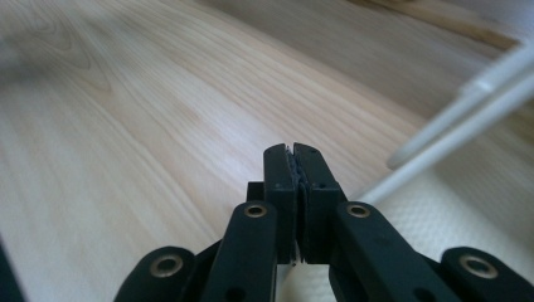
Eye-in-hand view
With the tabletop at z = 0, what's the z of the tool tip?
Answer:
0.049 m.
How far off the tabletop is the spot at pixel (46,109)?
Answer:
0.000 m.
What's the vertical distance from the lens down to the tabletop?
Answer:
0.147 m.
